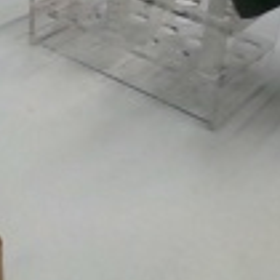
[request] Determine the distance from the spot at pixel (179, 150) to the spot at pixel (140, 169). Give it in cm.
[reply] 3.1 cm.
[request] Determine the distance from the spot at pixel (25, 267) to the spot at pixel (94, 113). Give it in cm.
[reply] 12.8 cm.
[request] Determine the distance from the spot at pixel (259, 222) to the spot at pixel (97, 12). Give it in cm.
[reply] 17.7 cm.
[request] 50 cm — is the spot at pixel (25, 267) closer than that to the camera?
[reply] Yes.
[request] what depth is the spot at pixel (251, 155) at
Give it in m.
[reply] 0.350 m.
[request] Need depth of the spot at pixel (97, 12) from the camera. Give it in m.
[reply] 0.386 m.
